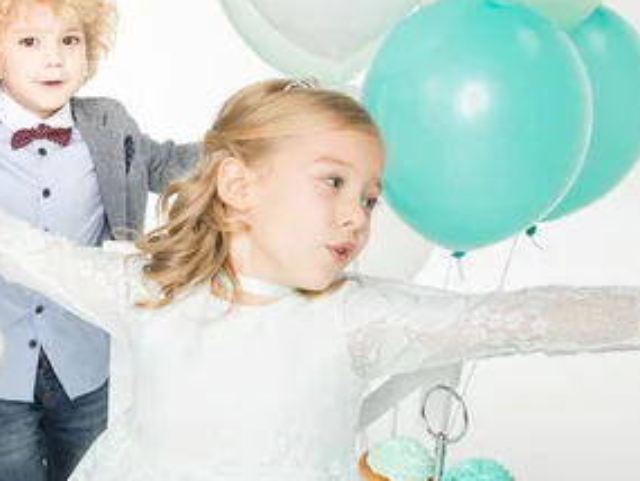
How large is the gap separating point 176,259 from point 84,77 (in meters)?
0.71

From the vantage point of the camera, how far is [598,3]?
2597 mm

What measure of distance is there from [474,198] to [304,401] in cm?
38

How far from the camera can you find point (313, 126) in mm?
2115

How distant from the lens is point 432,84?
224 centimetres

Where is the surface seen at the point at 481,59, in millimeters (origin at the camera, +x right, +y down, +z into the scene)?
(215, -241, 2234)

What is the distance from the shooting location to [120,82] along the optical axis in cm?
529

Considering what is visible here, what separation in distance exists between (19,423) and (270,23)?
2.81 ft

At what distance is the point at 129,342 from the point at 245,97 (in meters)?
0.37

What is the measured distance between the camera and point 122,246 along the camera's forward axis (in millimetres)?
4818

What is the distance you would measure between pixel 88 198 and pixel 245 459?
2.64ft

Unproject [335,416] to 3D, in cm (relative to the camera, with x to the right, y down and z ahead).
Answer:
(2, 23, 220)

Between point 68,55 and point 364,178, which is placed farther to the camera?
point 68,55

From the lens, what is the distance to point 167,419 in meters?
2.19

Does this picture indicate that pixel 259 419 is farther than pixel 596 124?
No

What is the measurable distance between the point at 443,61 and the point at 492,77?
0.07m

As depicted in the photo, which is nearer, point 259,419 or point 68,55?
point 259,419

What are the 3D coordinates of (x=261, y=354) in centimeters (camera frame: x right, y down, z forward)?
(-8, 15, 216)

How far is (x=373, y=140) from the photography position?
2.14 m

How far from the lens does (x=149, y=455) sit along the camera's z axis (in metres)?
2.22

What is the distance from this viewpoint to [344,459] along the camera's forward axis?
2234 millimetres
